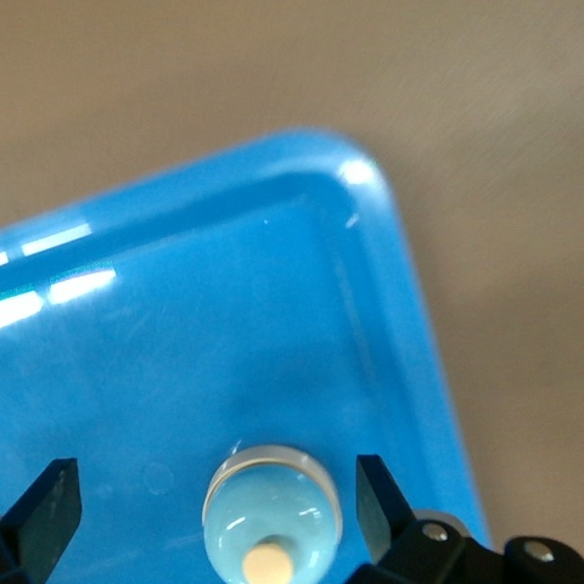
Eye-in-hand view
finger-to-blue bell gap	0.048 metres
